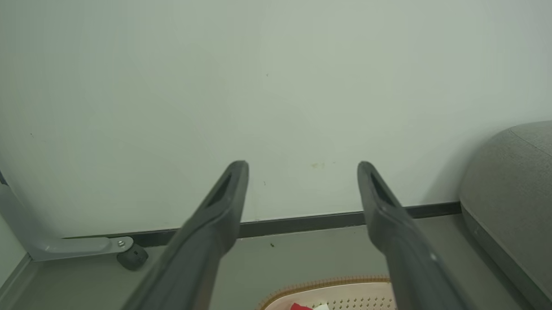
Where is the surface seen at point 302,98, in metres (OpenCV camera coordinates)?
(0.053, -0.110, 0.532)

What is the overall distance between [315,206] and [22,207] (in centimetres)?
60.9

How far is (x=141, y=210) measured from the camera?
630 millimetres

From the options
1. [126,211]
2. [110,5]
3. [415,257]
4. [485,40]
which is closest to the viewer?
[415,257]

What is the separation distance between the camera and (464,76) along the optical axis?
20.92 inches

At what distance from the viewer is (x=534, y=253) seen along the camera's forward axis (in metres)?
0.45

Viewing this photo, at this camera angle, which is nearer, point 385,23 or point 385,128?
point 385,23

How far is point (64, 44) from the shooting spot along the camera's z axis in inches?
17.82

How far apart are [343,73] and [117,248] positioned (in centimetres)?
60.1

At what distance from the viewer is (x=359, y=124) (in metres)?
0.57

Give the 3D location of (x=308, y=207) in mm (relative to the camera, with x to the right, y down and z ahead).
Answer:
(84, 131, 676)

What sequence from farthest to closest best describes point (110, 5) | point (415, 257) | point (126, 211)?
point (126, 211)
point (110, 5)
point (415, 257)

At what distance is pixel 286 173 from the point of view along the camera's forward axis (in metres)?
0.62

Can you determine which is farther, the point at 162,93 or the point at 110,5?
the point at 162,93

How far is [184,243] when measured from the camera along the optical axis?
74 mm

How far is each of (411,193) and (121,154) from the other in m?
0.68

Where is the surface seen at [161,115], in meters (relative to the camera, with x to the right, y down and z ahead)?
(-0.211, -0.074, 0.525)

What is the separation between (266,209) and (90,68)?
44.4 centimetres

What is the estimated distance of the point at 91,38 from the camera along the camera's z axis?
1.484 feet

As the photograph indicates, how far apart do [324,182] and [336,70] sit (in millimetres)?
261

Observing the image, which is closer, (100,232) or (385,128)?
(385,128)

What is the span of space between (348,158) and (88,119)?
1.705ft

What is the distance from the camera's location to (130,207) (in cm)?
62.2
